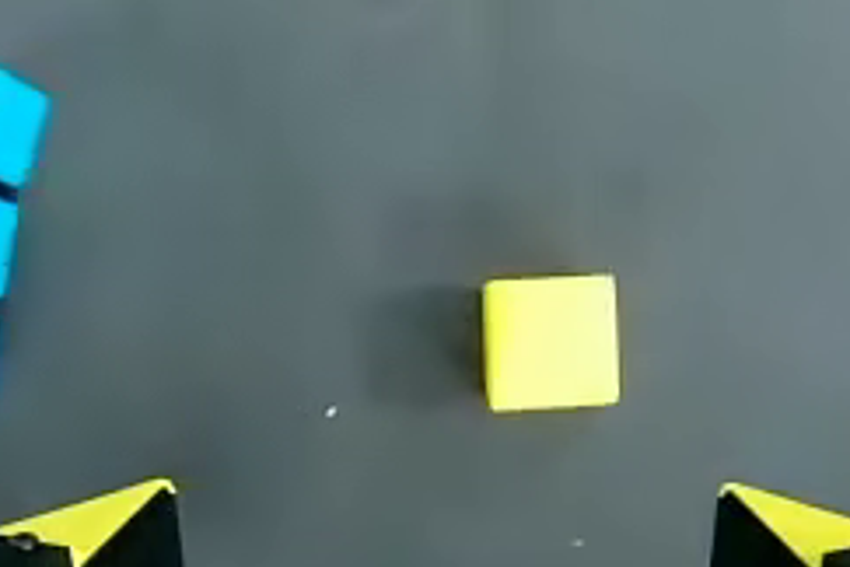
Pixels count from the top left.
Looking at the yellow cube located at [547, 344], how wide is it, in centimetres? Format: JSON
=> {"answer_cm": 3.1}
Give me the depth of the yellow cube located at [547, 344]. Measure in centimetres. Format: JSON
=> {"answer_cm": 16.6}
